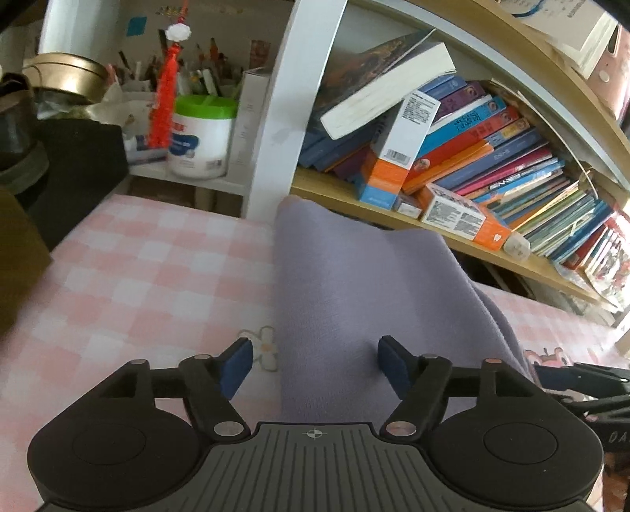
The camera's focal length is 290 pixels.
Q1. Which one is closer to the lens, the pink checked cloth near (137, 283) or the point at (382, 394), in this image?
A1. The point at (382, 394)

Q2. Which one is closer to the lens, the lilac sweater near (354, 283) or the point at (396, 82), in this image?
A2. The lilac sweater near (354, 283)

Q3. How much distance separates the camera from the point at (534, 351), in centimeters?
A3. Approximately 28.3 cm

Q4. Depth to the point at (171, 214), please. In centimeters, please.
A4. Approximately 27.9 cm

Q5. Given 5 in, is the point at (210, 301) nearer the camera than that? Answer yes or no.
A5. No

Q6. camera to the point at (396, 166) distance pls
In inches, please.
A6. Approximately 11.9 in

